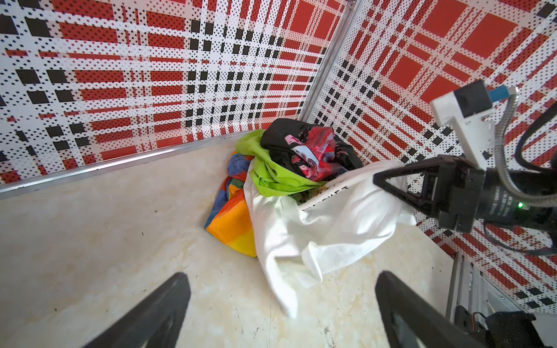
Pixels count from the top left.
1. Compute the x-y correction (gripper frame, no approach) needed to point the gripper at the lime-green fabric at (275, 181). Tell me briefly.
Go 0.3 inches left and 3.6 inches down.
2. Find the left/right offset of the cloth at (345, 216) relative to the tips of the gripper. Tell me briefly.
3.8 inches right or so.
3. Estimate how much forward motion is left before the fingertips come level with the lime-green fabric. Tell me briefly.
Looks like 10.2 inches.
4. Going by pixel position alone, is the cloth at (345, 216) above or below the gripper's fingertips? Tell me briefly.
In the image, the cloth at (345, 216) is above the gripper's fingertips.
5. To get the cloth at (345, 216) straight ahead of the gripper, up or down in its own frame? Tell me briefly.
Go down.
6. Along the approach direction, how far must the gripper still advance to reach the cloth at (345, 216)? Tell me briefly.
6.5 inches forward.
